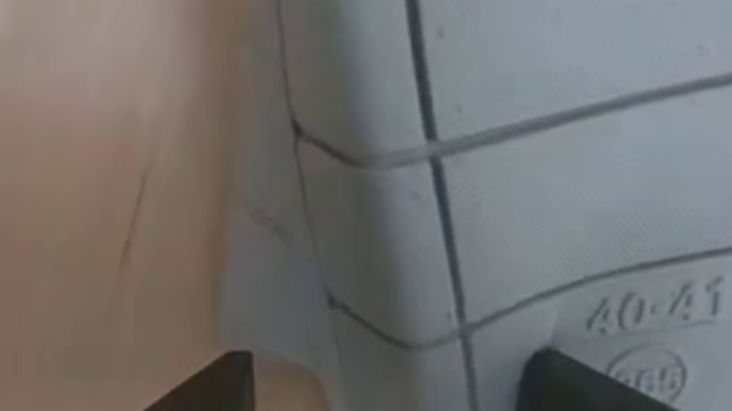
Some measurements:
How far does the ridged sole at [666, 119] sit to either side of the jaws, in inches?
right: 1.3 in
